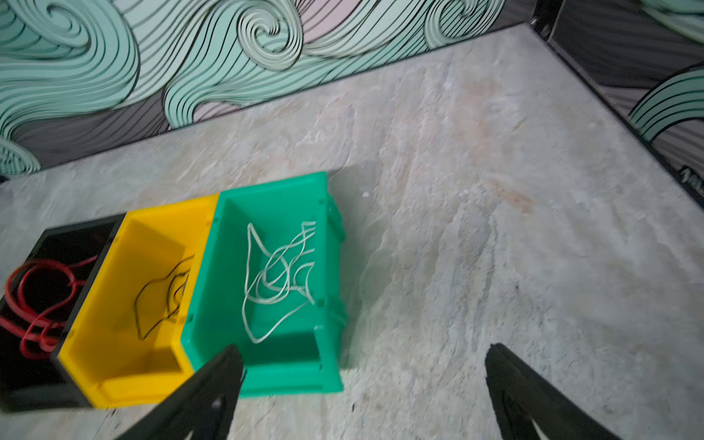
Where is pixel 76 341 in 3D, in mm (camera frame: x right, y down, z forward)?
(-258, 105, 223)

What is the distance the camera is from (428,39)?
468 mm

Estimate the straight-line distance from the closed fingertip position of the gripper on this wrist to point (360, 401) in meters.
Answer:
0.163

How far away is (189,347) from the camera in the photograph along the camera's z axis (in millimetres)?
196

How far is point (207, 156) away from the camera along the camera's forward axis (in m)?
0.438

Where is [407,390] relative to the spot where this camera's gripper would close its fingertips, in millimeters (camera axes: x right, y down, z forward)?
(41, 92, 122)

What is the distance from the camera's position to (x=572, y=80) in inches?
13.49

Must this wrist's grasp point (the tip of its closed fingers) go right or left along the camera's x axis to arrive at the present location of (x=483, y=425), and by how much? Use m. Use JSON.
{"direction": "right", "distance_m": 0.042}

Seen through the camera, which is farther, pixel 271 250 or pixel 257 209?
pixel 271 250

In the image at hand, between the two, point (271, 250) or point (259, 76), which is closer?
point (271, 250)

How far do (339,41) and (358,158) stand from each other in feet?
0.805

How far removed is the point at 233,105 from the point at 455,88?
43.8 cm

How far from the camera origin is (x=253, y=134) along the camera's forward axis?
43.9 centimetres

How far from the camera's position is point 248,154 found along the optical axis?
416mm

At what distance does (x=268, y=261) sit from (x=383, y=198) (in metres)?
0.160

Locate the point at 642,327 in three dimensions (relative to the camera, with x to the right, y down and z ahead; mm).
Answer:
(231, 86, 203)

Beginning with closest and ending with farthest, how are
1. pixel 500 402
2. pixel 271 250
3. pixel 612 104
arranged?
pixel 500 402 < pixel 271 250 < pixel 612 104

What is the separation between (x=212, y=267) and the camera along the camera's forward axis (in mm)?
227

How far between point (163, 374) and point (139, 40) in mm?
492

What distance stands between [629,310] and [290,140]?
444 millimetres

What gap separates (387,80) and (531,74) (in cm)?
21.8

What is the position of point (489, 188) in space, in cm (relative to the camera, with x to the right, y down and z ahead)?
(15.0, -3.1, 29.2)

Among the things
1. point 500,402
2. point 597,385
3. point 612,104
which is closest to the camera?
point 500,402

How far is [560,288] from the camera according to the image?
22.9cm

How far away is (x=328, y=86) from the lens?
45.9cm

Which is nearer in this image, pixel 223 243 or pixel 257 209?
pixel 223 243

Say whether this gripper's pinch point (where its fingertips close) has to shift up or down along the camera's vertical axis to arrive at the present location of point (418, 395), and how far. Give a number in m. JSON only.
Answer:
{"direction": "down", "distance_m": 0.094}
